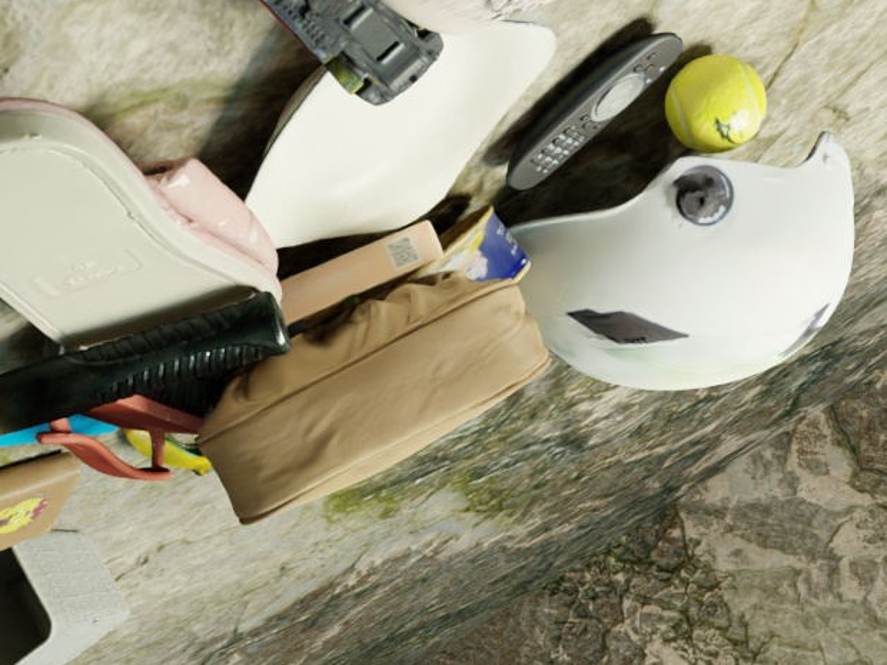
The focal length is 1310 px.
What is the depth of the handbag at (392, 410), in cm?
76.9
